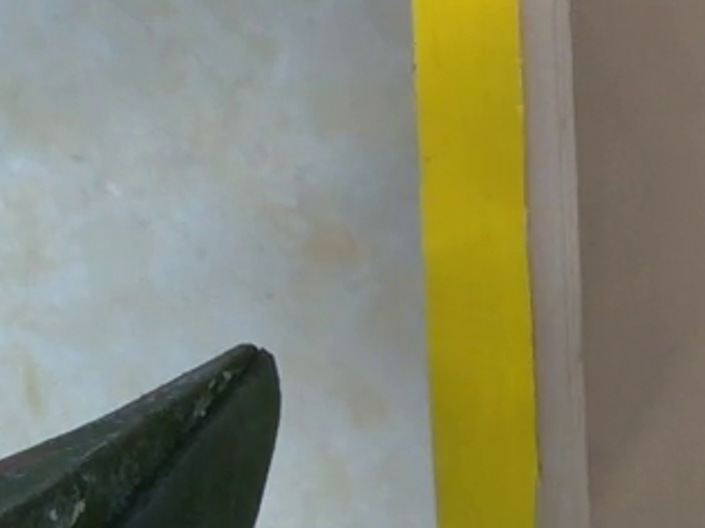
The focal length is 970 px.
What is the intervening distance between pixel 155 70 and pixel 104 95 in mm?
19

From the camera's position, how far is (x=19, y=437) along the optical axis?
0.374 m

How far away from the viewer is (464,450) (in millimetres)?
130

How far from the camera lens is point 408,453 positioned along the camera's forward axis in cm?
38.7

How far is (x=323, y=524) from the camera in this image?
386mm

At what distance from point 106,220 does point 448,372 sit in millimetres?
260

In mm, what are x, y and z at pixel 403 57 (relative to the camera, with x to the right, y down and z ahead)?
(20, -79, 372)

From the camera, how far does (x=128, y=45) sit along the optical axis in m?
0.364

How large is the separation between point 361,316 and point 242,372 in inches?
9.58

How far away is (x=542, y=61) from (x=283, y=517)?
11.49 inches

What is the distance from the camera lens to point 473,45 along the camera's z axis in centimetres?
12.3

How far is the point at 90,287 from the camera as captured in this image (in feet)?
1.218

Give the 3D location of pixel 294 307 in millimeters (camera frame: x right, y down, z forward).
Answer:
(-19, 16, 378)

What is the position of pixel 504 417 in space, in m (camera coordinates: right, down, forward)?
(0.020, 0.020, 0.127)

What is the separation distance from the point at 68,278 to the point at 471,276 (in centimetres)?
26.8

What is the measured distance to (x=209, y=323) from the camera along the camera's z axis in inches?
14.79

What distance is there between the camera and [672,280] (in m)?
0.180
